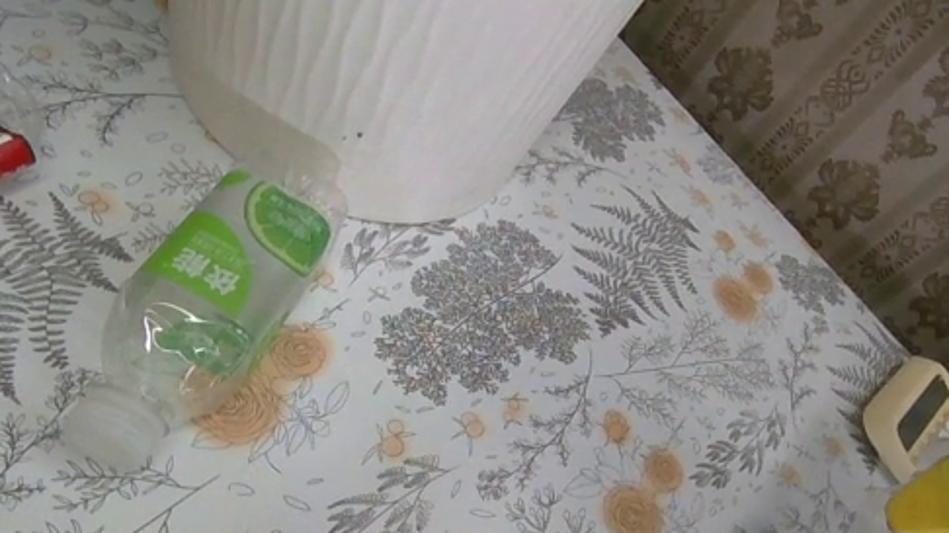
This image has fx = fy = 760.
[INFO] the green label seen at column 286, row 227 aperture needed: 38 mm
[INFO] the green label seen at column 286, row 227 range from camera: 346 mm
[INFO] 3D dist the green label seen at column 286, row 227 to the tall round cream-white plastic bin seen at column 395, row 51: 93 mm
